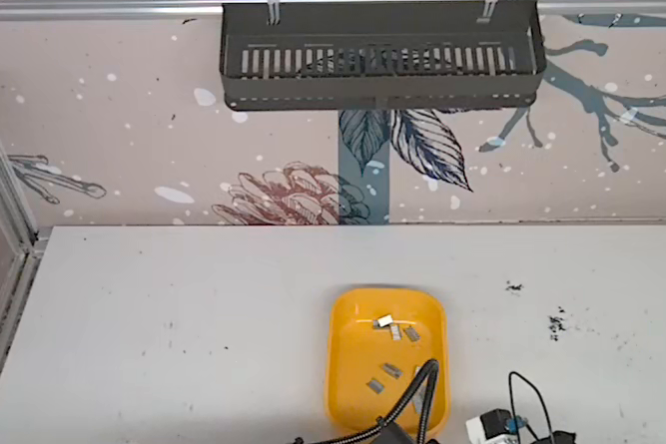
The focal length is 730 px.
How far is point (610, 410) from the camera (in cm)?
100.9
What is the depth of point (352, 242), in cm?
127.0
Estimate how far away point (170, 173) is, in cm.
119.2
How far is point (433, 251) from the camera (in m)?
1.22
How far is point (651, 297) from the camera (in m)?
1.14
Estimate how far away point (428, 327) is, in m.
1.08
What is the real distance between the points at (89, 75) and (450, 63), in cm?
53.0
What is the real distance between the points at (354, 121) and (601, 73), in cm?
36.9
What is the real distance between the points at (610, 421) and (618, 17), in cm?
55.5
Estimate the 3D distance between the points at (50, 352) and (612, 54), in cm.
93.1
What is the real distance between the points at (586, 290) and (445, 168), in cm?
30.1
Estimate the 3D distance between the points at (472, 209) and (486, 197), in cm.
3.4
